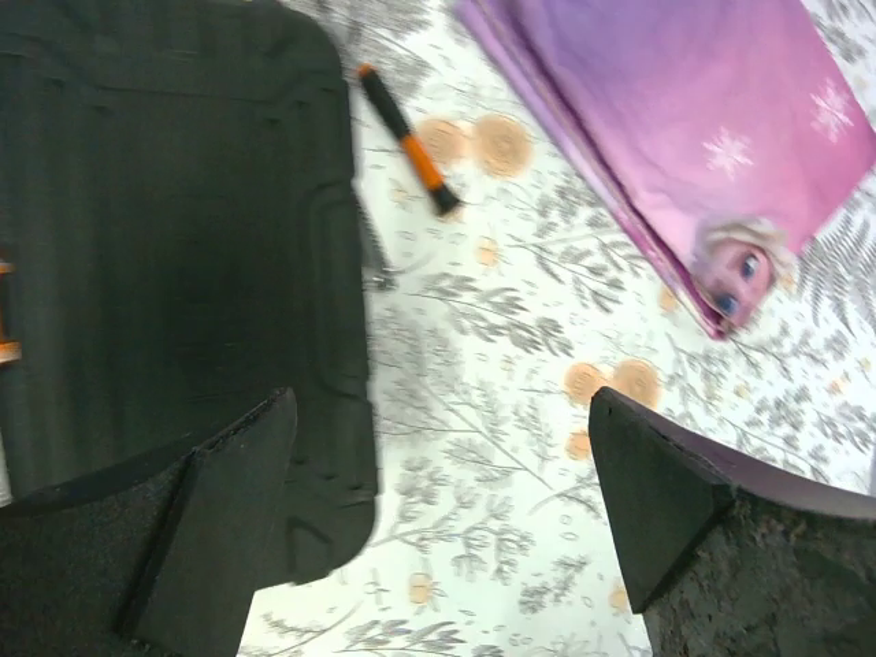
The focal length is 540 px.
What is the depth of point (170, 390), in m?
0.200
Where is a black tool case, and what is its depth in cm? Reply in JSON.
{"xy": [181, 245], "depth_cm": 20.3}
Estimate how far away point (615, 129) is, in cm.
33.8
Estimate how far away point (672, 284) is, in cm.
36.8
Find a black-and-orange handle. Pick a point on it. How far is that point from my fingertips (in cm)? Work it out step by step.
Where the fingertips would meet: at (440, 401), depth ~ 14.9 cm
Black-and-orange handle: at (378, 95), depth ~ 30.0 cm
Forward = object depth - fingertip depth = 30.0 - 14.9 = 15.1 cm
Right of the fingertips ~ -3.6 cm
Down from the fingertips ~ -15.3 cm
Total distance = sqrt(forward**2 + right**2 + down**2) = sqrt(15.1**2 + (-3.6)**2 + (-15.3)**2) = 21.8 cm
